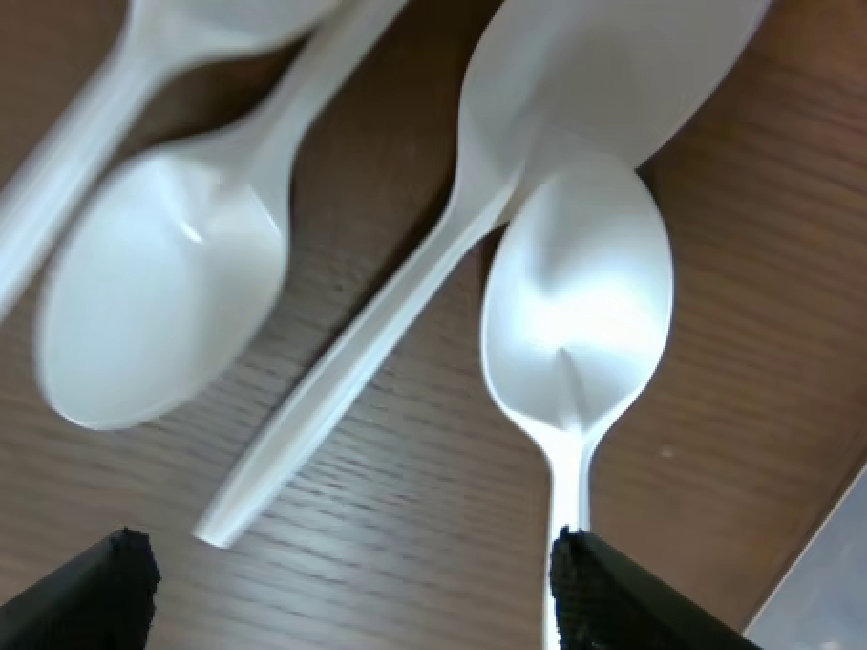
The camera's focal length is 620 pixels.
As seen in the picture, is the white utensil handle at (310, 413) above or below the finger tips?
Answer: In the picture, the white utensil handle at (310, 413) is above the finger tips.
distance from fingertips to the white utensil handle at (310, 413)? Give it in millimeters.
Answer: About 48 mm straight-line.
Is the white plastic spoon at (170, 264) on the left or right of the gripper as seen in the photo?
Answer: Left.
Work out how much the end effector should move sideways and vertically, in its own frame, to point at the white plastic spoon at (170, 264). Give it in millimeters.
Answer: Move the gripper 32 mm to the left and 34 mm up.
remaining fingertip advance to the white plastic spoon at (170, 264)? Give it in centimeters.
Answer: Roughly 4.1 cm.
